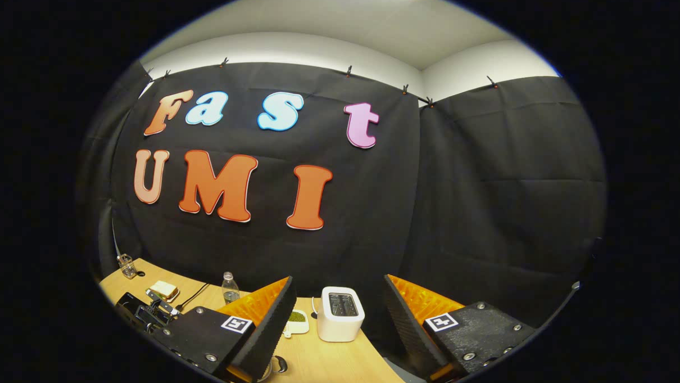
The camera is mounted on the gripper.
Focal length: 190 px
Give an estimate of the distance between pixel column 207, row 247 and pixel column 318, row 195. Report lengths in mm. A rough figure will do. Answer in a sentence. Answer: Pixel column 318, row 195 lies at a distance from pixel column 207, row 247 of about 576 mm.
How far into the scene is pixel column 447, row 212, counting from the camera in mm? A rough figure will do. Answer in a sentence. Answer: From the look of it, pixel column 447, row 212 is 706 mm from the camera.
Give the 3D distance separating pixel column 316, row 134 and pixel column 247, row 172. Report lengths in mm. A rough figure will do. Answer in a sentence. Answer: Measured point to point, pixel column 316, row 134 and pixel column 247, row 172 are 339 mm apart.
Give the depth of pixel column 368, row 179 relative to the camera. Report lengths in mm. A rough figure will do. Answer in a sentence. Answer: The distance between the lens and pixel column 368, row 179 is 823 mm.
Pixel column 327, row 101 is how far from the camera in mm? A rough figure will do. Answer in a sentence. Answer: The z-distance from the camera to pixel column 327, row 101 is 756 mm.
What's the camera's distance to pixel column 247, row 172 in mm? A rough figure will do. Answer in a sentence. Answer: In this image, the depth of pixel column 247, row 172 is roughly 687 mm.
